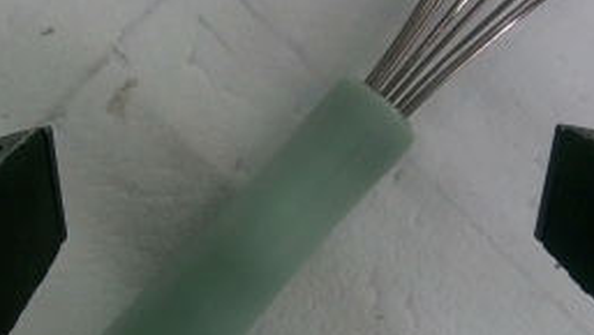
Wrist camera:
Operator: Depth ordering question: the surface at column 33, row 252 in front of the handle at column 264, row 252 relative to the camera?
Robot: Yes.
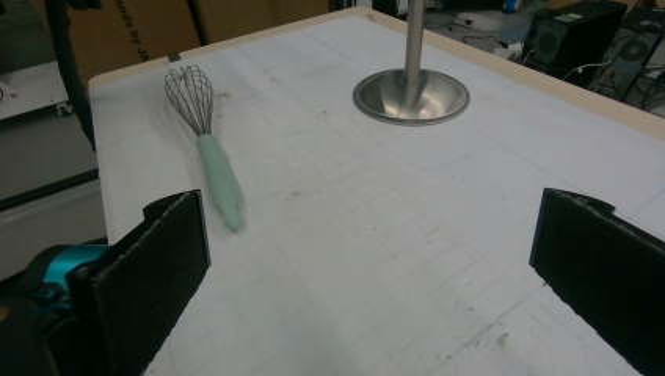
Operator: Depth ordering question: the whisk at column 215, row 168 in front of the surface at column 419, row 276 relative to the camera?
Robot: No.
